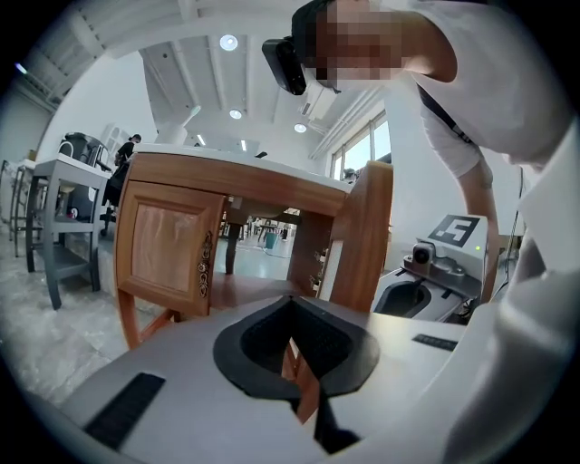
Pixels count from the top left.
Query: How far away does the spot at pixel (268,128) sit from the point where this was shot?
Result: 633cm
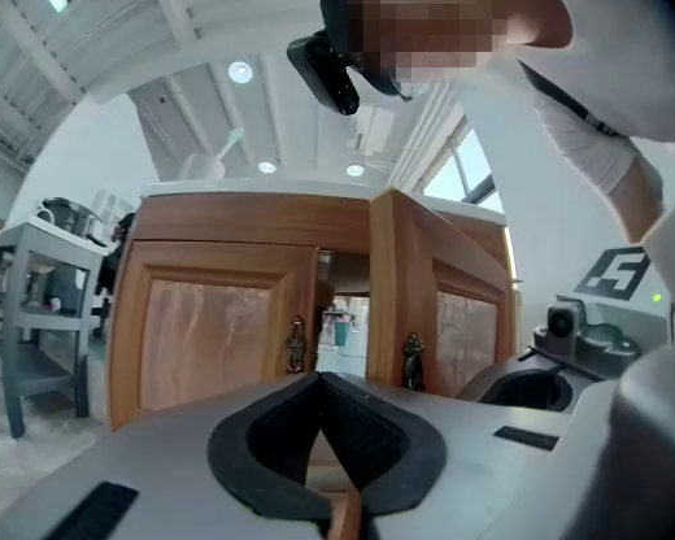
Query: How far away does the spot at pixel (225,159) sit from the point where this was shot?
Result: 697cm
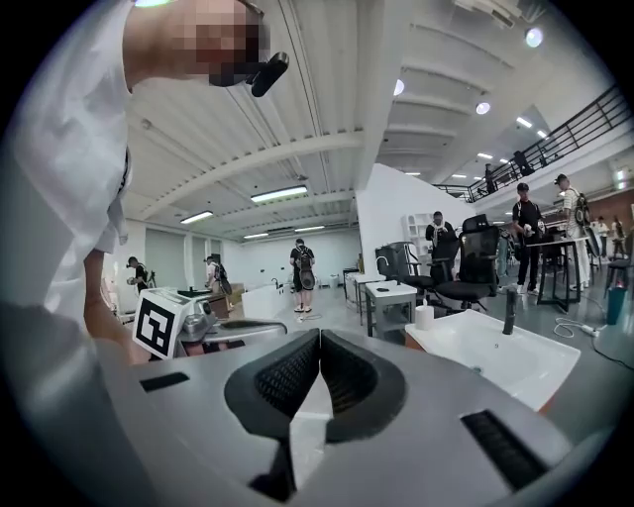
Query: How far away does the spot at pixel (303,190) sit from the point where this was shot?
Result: 281cm
